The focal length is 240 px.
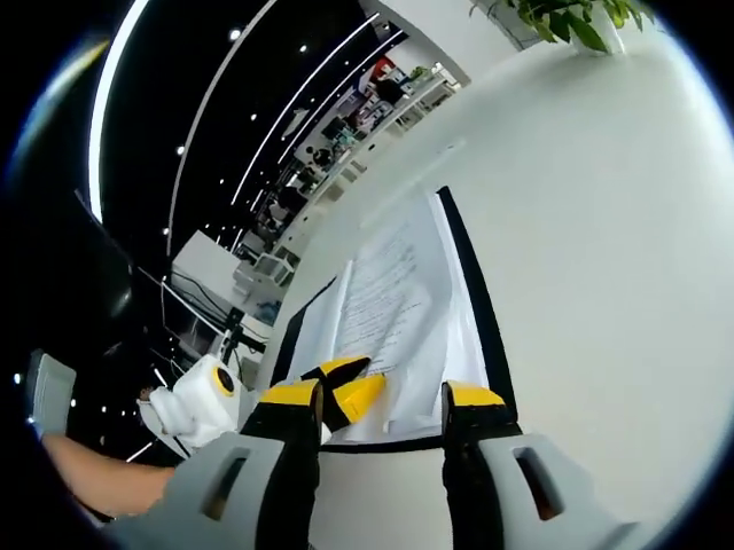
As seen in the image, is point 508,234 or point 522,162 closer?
point 508,234

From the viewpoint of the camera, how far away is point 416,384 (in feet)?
0.54

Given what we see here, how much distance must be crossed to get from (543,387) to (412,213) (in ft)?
0.97

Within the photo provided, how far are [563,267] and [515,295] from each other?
4.2 cm

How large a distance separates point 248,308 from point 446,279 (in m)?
4.36

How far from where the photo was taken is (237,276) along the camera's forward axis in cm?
353.1

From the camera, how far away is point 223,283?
3795 mm

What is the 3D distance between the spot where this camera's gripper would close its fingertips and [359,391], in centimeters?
6.9

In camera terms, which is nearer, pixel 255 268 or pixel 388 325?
pixel 388 325

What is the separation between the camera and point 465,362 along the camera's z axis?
14.5cm

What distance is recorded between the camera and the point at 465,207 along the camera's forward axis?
26.2cm

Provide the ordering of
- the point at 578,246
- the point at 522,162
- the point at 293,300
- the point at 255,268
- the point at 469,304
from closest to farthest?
the point at 578,246 < the point at 469,304 < the point at 522,162 < the point at 293,300 < the point at 255,268

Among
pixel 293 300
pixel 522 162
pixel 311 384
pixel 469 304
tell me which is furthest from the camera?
pixel 293 300

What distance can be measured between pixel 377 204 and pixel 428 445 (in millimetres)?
505

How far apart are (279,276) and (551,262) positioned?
3.48m

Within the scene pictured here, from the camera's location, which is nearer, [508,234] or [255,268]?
[508,234]

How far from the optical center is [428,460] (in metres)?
0.13

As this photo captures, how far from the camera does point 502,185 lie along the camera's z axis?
0.746 ft

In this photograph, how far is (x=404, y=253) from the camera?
0.30 meters

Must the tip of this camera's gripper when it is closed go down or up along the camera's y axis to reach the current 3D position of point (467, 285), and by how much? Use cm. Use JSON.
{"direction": "up", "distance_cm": 5.7}

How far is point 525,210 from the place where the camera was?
0.603ft

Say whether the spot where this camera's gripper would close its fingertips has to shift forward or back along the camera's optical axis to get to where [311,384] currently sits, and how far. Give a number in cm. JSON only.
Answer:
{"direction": "back", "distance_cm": 2.8}

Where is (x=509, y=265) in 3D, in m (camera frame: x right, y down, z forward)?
(0.105, -0.012, 0.171)

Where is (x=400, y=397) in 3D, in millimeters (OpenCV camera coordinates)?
(18, 89, 168)

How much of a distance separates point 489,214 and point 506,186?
4.3 cm

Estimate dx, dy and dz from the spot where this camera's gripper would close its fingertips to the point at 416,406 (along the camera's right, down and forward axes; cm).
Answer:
(2.4, 2.7, 2.6)

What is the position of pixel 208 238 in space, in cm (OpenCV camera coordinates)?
(-348.9, -85.3, 407.7)
